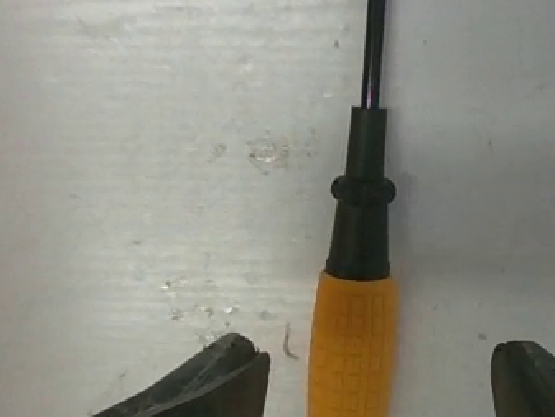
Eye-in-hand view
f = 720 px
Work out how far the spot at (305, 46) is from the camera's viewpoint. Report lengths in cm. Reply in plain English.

It's roughly 18.2 cm from the lens.

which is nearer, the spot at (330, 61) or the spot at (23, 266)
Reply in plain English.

The nearer one is the spot at (330, 61).

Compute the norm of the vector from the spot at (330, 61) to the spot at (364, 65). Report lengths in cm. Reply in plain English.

My estimate is 0.9 cm.

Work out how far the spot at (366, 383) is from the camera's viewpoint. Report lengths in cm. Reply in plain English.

It's 18.2 cm away.

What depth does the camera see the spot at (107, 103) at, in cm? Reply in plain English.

Somewhere near 19.5 cm.

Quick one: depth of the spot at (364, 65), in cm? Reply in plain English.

I'd say 17.9 cm.

